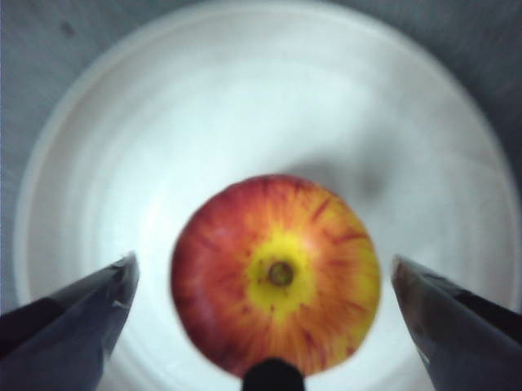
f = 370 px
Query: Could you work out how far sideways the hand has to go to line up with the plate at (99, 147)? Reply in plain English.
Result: Taken left-right from the claw, the plate is located 7.2 centimetres left.
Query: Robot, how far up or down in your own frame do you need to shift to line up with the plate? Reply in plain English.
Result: In the gripper frame, the vertical correction needed to align with the plate is 3.4 centimetres up.
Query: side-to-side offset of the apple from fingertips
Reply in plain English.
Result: Seen from the wrist camera, the apple is offset from the fingertips by 0.3 centimetres right.
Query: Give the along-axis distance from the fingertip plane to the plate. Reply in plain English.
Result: The fingertips would draw level with the plate after a forward move of 4.0 centimetres.
